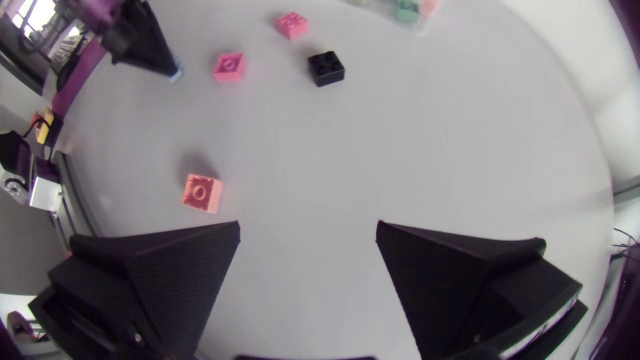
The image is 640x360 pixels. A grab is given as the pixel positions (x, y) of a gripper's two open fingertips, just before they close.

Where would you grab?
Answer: [[302, 78], [347, 65]]

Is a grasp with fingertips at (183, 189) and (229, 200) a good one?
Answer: Yes

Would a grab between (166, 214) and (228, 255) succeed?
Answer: No

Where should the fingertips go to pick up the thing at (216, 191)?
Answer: [[178, 184], [237, 204]]

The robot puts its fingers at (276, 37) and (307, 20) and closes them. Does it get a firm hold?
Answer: Yes

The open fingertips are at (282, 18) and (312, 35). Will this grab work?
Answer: Yes

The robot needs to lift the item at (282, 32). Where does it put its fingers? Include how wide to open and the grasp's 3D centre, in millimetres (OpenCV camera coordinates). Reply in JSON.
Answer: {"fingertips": [[271, 42], [312, 16]], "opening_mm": 74, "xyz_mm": [-24, -186, 261]}

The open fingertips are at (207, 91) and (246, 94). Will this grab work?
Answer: No

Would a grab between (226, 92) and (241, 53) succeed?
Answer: Yes

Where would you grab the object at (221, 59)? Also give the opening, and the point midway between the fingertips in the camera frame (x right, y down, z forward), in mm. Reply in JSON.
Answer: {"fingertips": [[210, 79], [253, 77]], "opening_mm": 58, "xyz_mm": [-95, -107, 243]}

